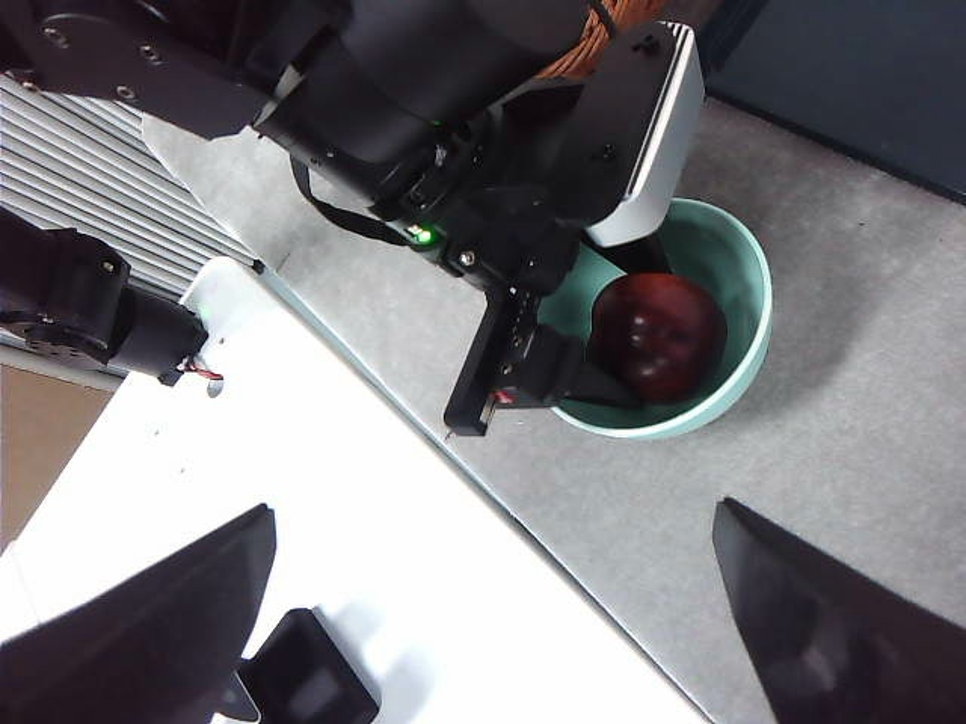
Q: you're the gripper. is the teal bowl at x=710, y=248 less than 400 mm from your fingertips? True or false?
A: True.
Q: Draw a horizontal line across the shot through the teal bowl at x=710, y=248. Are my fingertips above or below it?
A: Below.
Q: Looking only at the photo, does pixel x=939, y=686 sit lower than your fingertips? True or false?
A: True.
